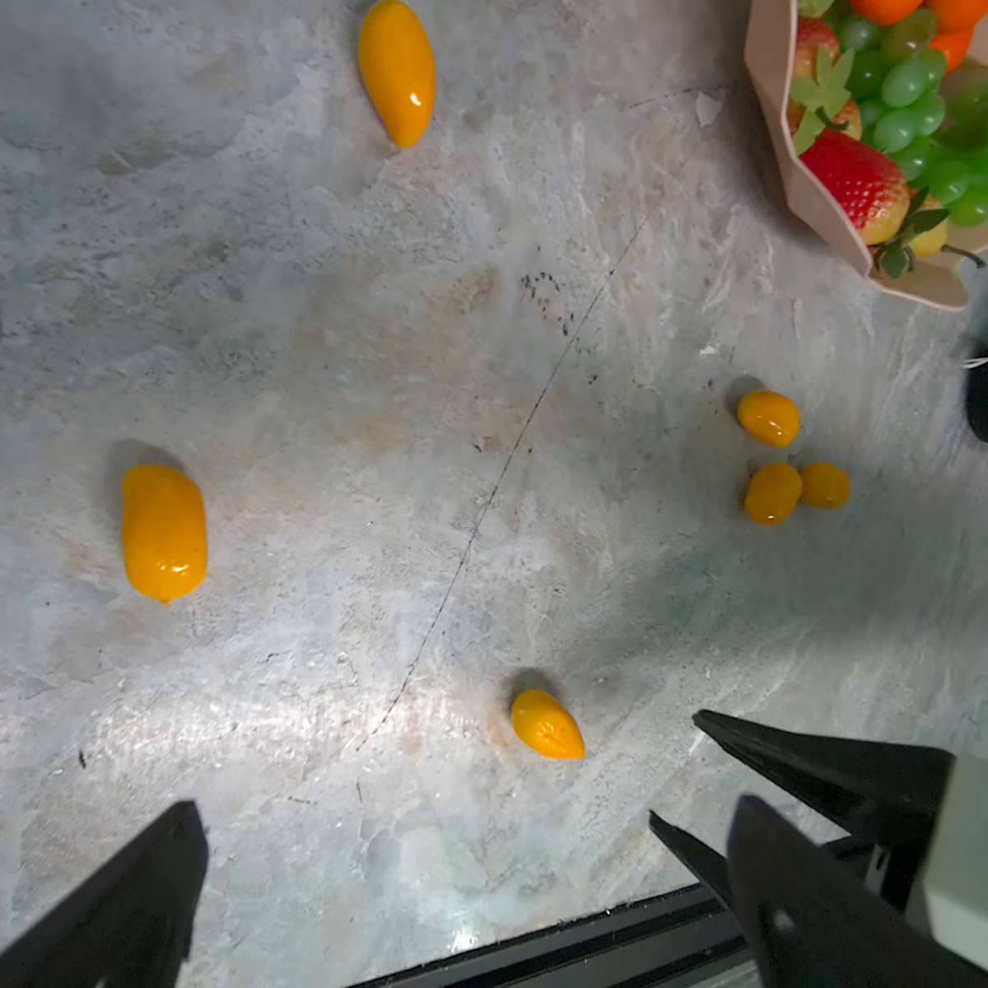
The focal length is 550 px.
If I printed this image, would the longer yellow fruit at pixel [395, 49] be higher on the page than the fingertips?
Yes
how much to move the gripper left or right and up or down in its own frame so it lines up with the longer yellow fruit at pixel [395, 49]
Left 2.5 cm; up 13.2 cm
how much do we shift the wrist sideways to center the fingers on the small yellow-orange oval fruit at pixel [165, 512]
Left 9.2 cm
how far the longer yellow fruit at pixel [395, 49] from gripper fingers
21.5 cm
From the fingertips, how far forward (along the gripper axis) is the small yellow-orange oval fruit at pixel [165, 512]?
8.7 cm
